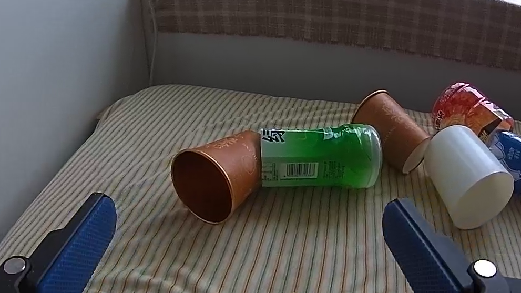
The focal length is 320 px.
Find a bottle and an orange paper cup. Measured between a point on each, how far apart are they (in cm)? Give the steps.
Bottle: pixel (328, 157), depth ≈ 28.7 cm
Orange paper cup: pixel (214, 185), depth ≈ 30.9 cm
Difference across the image ≈ 11.1 cm
Depth difference = 30.9 − 28.7 = 2.2 cm
Distance = √(difference across the image² + depth difference²) = √(11.1² + 2.2²) = 11.3 cm
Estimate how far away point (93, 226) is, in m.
0.088
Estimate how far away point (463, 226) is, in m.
0.246
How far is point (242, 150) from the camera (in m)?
0.286
